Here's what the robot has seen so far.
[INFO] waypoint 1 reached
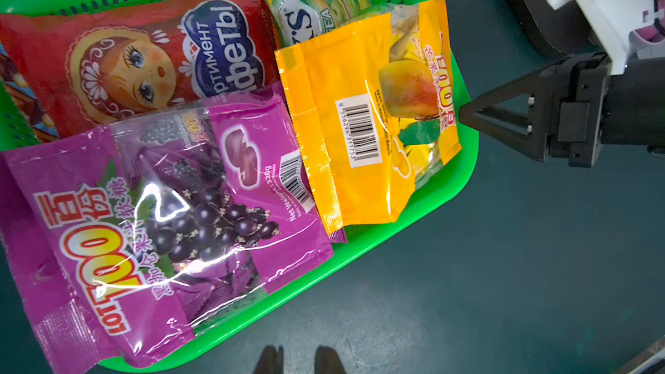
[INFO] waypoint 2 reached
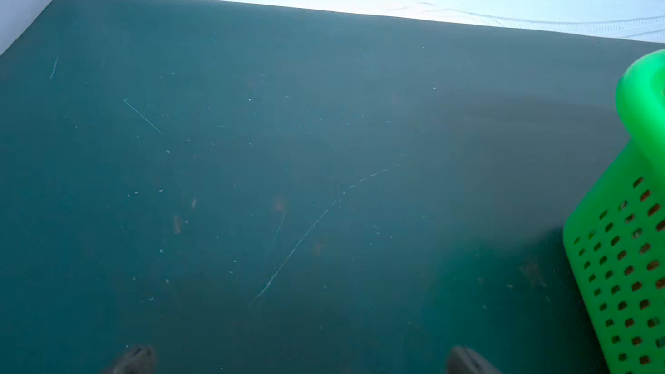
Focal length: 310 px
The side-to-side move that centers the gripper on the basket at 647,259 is 14.9 cm right.
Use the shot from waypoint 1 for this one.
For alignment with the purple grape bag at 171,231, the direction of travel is left.
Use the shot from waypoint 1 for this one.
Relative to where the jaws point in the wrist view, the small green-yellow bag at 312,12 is 10.0 cm up.
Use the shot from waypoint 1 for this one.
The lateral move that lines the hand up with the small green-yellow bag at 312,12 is 0.9 cm right.
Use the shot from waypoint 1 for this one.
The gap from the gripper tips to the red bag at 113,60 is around 21.3 cm.
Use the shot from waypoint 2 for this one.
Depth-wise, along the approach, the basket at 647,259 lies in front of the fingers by 4.3 cm.
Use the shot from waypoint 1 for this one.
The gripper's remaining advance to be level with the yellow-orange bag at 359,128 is 14.8 cm.
